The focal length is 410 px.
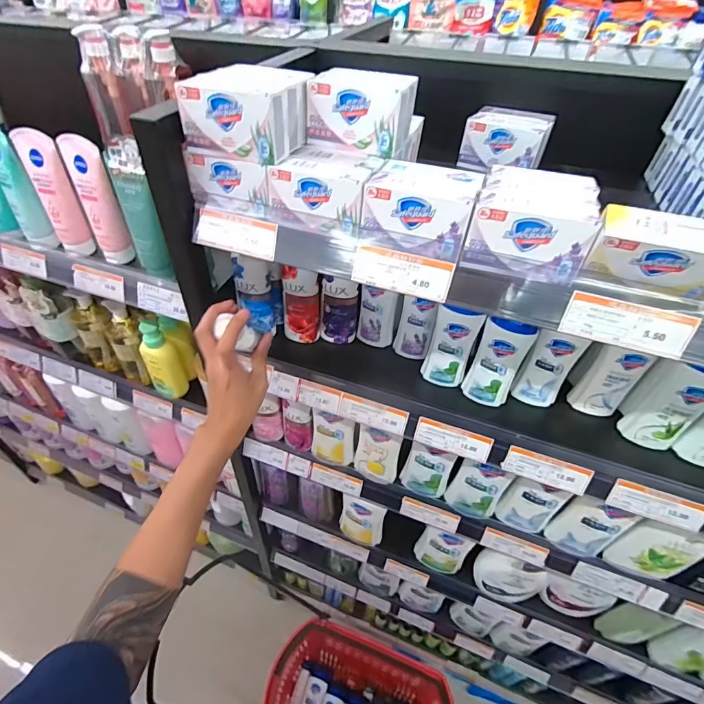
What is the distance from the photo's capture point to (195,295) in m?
0.498

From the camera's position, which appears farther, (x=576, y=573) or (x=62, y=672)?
(x=576, y=573)

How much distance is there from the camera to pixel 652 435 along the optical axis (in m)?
0.519

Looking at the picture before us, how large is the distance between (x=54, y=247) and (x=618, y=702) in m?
1.529

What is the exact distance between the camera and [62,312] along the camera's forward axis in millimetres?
758

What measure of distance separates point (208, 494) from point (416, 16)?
91.71 inches

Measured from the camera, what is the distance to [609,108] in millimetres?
662

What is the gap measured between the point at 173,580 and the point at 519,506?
0.505 meters

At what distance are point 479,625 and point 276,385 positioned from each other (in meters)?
0.919

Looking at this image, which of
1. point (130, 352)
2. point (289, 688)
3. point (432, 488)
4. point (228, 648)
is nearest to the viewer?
point (432, 488)

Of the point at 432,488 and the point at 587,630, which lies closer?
the point at 432,488

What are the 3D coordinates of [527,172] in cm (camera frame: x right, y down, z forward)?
(17.3, -17.9, 41.7)

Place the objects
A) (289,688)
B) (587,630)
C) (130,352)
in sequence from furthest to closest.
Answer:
(289,688) → (587,630) → (130,352)

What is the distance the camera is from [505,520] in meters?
0.673

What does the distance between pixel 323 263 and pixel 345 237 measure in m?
0.150

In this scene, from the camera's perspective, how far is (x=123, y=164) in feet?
1.534

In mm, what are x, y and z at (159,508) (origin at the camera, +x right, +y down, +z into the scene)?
(-213, 173, 433)

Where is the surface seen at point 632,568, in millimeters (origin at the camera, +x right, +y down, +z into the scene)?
(405, 315, 619)

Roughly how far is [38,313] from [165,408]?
0.991ft

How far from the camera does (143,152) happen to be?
0.385 metres

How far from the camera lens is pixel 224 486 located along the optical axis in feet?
3.392

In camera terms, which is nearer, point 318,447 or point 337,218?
point 337,218

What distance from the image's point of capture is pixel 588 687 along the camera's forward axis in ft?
3.375
